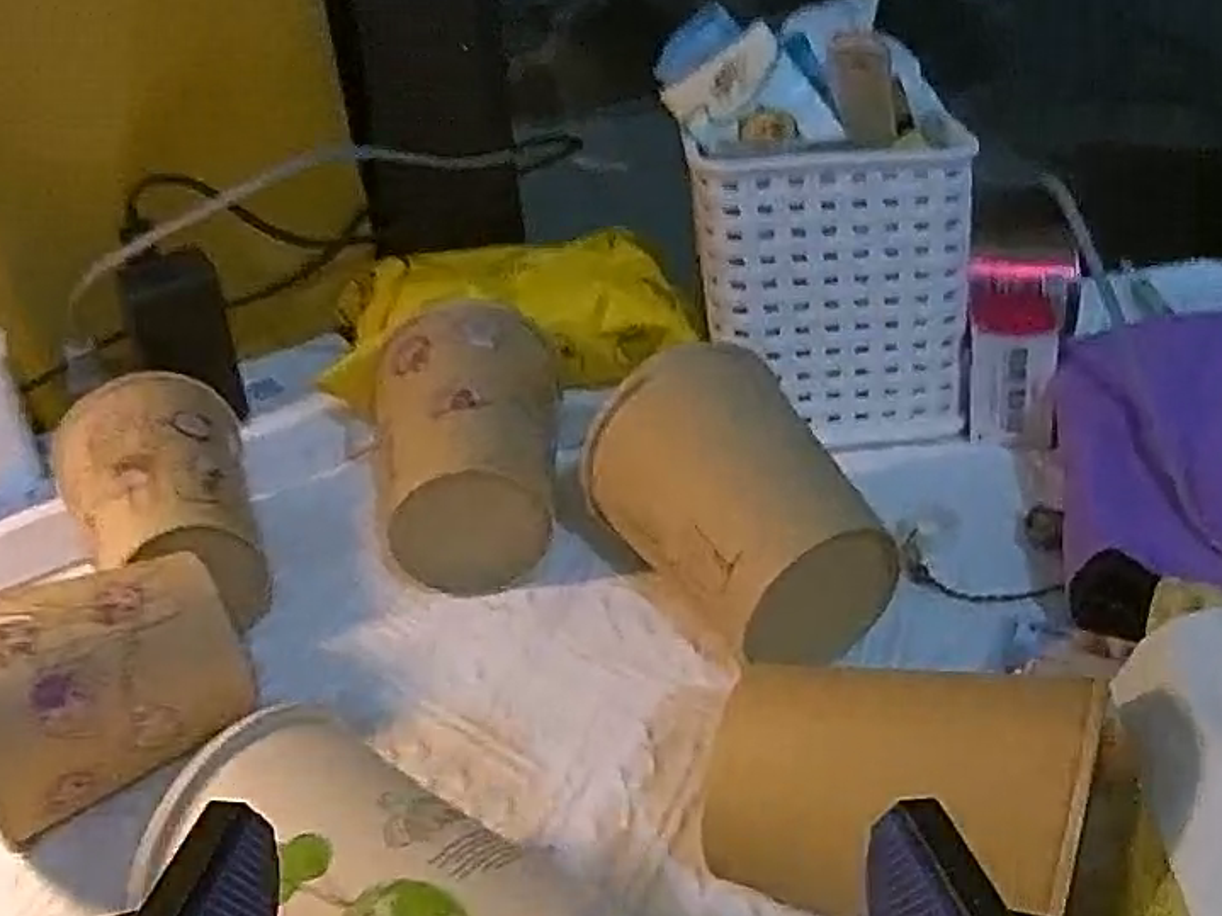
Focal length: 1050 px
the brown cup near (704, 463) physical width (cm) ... 6
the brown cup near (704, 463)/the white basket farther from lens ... white basket
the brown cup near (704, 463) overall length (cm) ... 10
